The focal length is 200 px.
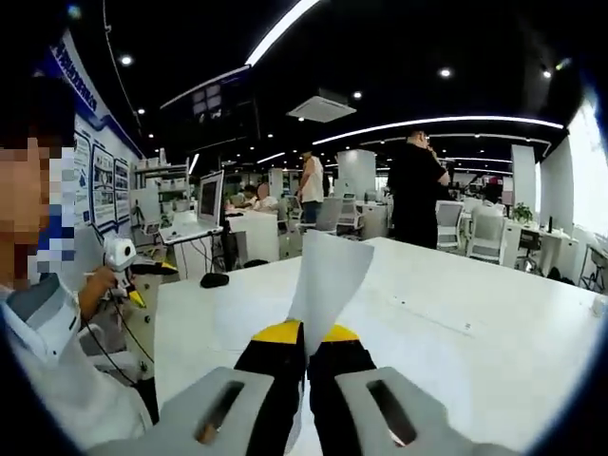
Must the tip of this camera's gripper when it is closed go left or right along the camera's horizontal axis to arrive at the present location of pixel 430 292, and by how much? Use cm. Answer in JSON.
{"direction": "right", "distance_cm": 37.1}

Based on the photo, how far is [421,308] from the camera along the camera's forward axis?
0.43 metres

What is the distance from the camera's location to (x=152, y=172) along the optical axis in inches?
146.62

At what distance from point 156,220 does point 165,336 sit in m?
4.31

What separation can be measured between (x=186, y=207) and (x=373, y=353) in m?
4.93

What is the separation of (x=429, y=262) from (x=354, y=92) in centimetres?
295.8

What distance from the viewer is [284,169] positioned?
5.34m

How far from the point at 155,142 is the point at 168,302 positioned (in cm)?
553.3

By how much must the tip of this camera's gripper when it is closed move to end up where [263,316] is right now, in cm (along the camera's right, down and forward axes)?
(-10.8, 15.1, 31.5)

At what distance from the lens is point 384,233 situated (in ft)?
12.10

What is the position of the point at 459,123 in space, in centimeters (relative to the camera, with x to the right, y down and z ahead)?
(376.9, -261.7, 321.2)

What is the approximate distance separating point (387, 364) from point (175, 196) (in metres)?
5.18

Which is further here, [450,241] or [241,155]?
[241,155]

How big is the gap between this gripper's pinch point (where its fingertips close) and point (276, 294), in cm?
45.4

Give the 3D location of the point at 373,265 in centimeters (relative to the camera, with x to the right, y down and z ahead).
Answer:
(27.1, 13.5, 73.8)

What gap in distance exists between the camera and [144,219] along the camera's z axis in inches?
127.08

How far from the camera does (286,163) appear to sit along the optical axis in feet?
17.36

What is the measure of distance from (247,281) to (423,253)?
0.79 metres

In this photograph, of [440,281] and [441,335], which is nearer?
[441,335]

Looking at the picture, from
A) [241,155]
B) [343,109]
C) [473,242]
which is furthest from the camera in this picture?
[241,155]

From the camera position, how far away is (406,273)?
0.65m

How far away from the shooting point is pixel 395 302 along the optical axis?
474mm

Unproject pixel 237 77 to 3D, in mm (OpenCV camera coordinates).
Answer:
(-279, -648, 627)

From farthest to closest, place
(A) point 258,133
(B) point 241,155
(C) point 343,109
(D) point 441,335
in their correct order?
(B) point 241,155 > (C) point 343,109 > (A) point 258,133 > (D) point 441,335

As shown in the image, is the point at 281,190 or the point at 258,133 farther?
the point at 281,190

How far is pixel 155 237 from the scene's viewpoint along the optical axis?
3.27m

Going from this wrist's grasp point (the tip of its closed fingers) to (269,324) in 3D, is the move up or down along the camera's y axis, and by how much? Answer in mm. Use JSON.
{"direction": "down", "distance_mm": 157}
